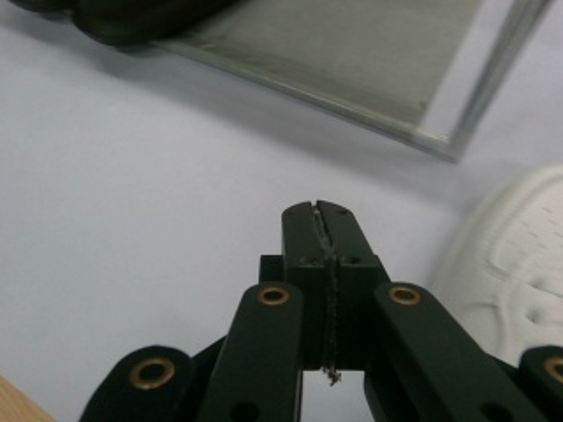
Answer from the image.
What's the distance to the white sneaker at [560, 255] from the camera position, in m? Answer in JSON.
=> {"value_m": 0.215}
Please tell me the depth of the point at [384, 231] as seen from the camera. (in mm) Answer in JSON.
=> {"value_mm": 230}
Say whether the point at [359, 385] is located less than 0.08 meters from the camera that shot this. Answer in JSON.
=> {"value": false}
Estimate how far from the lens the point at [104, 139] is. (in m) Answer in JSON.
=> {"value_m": 0.280}
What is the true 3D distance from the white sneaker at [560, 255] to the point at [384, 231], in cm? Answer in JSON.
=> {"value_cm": 9.8}
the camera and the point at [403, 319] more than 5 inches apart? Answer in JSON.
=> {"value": false}
